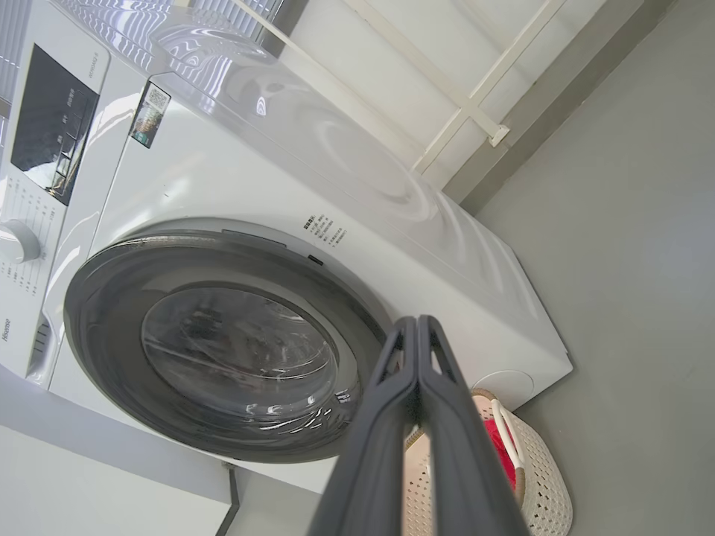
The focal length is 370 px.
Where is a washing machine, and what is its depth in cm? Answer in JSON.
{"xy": [222, 240], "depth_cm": 39.4}
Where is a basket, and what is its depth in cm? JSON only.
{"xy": [543, 499], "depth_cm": 40.7}
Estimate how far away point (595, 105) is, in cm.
94.0
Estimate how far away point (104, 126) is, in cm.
38.0
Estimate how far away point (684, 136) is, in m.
0.647
